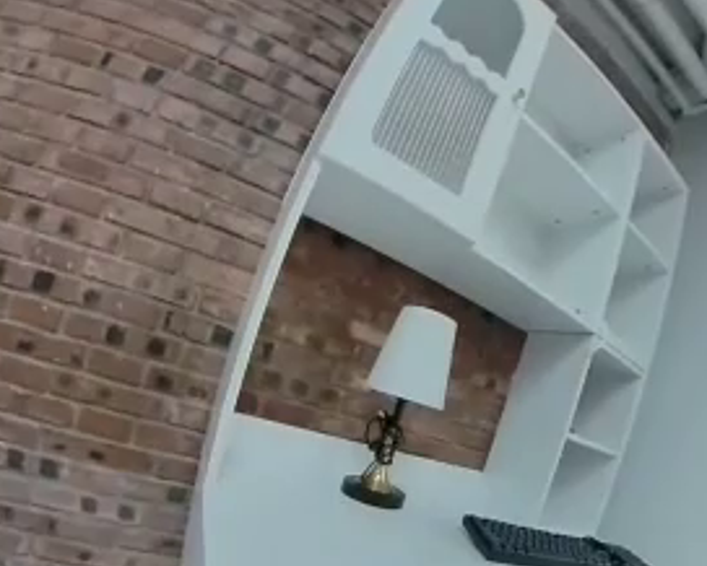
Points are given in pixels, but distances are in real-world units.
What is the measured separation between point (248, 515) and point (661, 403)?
1.296 metres

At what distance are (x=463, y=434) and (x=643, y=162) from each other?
3.231 ft

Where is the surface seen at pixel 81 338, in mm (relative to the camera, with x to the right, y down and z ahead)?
(-544, 75, 751)

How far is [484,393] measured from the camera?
1.047 m

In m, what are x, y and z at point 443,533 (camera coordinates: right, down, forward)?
(0.143, 0.422, 0.562)

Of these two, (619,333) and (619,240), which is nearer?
(619,240)

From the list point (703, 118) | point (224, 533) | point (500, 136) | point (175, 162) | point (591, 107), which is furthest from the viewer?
point (703, 118)

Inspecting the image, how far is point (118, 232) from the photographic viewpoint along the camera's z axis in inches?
31.55

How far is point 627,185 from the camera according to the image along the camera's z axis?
918 millimetres

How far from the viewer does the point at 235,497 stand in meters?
0.504

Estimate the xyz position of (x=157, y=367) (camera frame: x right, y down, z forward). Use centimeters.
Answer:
(-40.7, 15.0, 79.1)

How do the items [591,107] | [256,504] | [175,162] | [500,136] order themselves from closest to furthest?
[256,504], [500,136], [175,162], [591,107]

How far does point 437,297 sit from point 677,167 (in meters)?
1.347

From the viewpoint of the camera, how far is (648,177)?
1.058 m

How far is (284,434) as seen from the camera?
773mm

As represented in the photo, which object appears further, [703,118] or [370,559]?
[703,118]

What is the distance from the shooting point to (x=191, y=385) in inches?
31.76

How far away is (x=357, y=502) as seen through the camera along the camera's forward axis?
630mm

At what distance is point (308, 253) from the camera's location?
3.029 feet

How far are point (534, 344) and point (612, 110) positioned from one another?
68.4 cm

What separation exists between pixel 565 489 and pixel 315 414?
757mm

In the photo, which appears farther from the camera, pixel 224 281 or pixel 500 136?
pixel 224 281

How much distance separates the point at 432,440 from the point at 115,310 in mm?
806
